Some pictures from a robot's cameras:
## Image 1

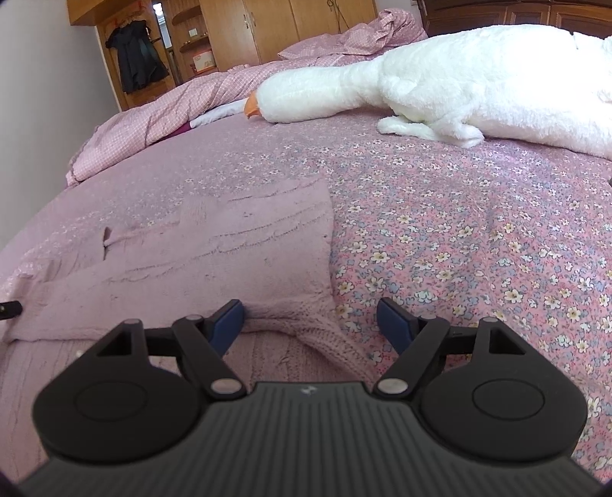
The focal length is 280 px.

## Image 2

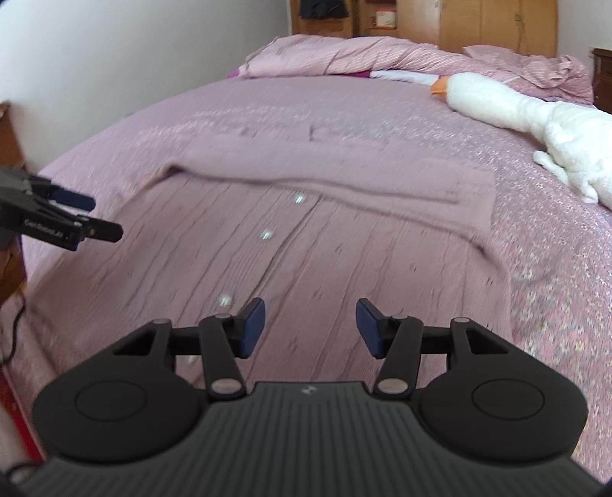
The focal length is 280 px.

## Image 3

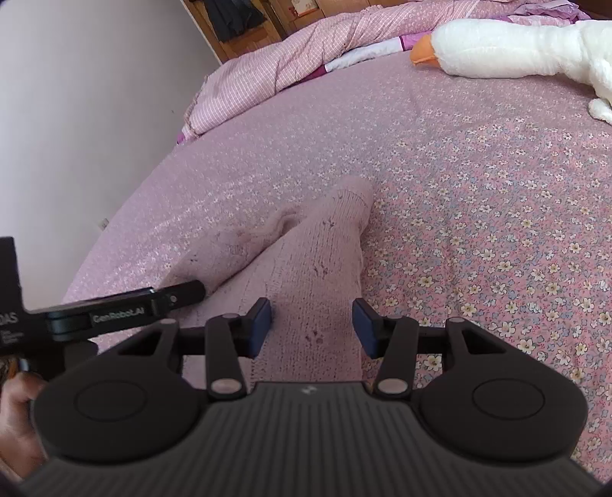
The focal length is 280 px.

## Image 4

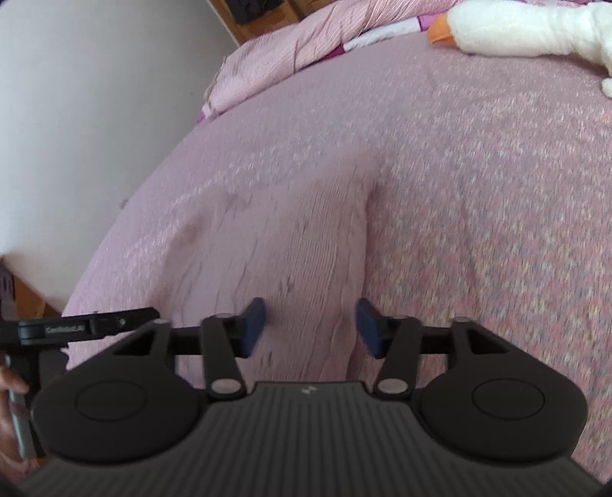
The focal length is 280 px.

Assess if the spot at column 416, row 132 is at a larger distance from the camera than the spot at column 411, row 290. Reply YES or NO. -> YES
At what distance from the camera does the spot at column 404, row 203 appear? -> approx. 0.244 m
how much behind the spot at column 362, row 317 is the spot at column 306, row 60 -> approx. 0.731 m
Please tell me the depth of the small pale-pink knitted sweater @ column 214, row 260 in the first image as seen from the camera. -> approx. 0.223 m
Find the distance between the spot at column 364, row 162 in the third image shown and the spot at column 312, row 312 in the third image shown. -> approx. 0.258 m
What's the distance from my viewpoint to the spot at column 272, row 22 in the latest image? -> approx. 2.372 m
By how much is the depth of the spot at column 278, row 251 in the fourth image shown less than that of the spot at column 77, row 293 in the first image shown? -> 0.038 m
